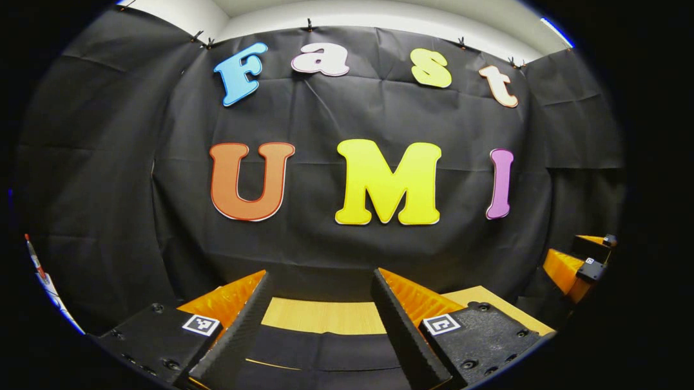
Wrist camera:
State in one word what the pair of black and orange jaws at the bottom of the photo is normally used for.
Gripping
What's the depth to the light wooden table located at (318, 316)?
553 mm.
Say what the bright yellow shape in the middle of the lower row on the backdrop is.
It is a large cut-out letter M.
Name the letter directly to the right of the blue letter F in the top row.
The white letter a.
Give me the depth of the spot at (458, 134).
694 mm.
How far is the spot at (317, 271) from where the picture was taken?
644 mm.
